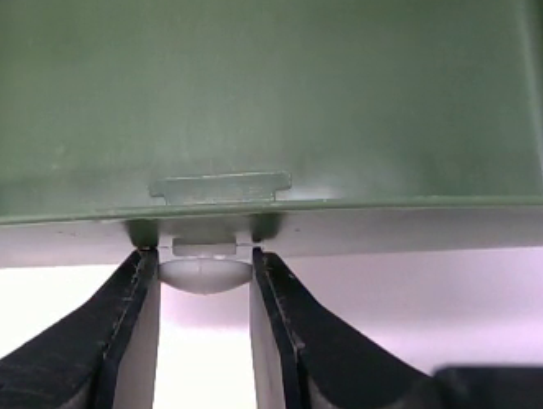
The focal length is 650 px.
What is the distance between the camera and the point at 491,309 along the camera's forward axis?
12.25 inches

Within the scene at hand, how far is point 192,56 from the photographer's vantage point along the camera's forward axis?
184 mm

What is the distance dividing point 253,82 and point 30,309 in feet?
0.659

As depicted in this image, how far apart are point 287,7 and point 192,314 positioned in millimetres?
176

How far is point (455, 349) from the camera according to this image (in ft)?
1.008

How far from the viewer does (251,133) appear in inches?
7.02

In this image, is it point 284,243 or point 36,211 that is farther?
point 36,211

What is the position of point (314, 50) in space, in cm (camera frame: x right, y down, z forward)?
(1.2, -4.3, 18.1)

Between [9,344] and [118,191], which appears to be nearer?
[118,191]

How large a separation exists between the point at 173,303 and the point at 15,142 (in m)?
0.153

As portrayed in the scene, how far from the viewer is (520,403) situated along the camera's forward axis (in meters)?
0.034

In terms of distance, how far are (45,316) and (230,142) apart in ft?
0.618

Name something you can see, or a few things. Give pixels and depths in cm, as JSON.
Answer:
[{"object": "pulled-out green drawer", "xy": [227, 64], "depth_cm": 18.2}]

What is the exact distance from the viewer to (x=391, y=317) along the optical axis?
312mm

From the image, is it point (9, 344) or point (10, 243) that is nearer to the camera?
point (10, 243)

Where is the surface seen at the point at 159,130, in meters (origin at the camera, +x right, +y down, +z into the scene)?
(-0.032, -0.021, 0.180)

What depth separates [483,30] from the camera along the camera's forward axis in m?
0.178

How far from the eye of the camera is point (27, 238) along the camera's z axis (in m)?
0.131
